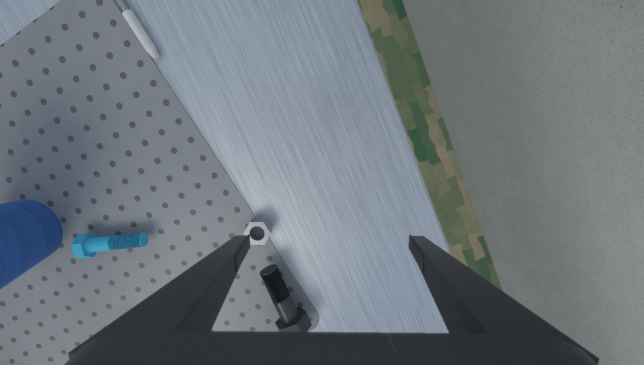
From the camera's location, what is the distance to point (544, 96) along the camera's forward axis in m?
0.498

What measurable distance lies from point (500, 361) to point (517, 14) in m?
0.564

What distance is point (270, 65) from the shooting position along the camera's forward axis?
252mm

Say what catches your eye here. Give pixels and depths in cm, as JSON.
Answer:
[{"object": "plug", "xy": [138, 30], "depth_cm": 24.3}, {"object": "nut", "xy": [261, 224], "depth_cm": 26.7}, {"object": "bolt", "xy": [284, 302], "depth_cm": 27.0}]

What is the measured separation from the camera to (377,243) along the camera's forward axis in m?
0.280

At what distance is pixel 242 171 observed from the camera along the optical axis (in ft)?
0.885

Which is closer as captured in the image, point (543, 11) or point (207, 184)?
point (207, 184)

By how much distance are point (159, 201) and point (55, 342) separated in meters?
0.176

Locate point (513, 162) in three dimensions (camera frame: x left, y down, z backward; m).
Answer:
(-0.390, -0.041, -0.675)

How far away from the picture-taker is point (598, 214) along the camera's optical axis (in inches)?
19.10

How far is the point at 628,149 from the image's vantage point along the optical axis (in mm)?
387

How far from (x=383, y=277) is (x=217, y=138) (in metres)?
0.182

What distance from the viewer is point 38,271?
29.2 centimetres

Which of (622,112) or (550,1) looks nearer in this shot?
(622,112)

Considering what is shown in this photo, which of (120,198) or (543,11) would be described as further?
(543,11)

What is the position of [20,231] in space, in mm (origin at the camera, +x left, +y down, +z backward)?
(221, 36, -243)

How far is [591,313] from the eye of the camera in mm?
616

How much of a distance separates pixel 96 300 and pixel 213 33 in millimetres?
254
